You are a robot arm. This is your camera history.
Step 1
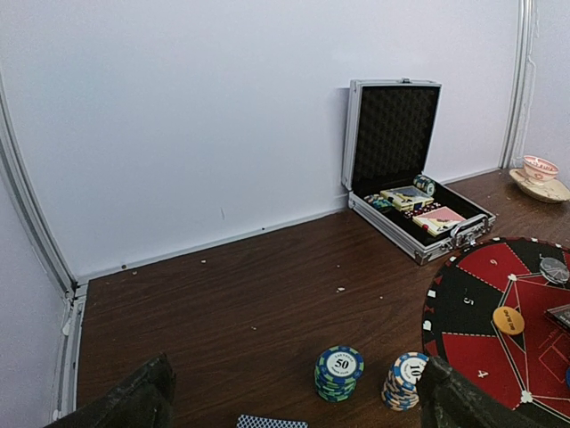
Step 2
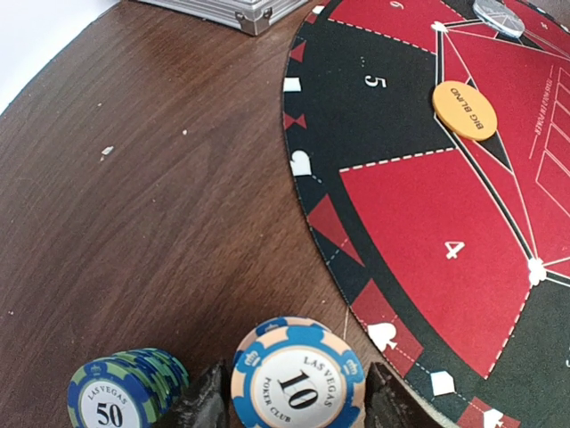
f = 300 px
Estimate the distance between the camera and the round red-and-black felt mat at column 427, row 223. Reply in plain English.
The camera is 0.145 m from the round red-and-black felt mat at column 427, row 223.
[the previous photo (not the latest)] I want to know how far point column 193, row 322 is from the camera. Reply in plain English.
About 0.350 m from the camera.
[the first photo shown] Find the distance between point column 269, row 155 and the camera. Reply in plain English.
0.488 m.
